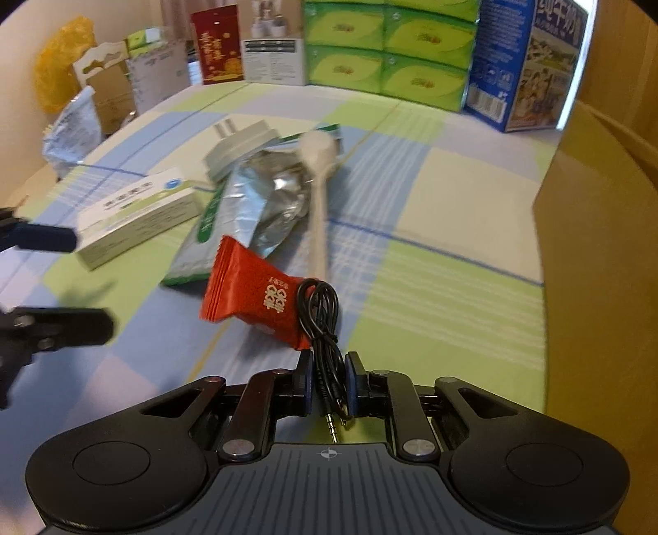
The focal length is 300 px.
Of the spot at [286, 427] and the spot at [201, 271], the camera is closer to the spot at [286, 427].
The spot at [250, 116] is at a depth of 38.1 cm.
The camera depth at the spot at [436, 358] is 17.4 cm.
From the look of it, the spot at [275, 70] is 44.9 cm from the camera.
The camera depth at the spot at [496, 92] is 33.9 cm.
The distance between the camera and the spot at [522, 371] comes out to 16.4 cm.
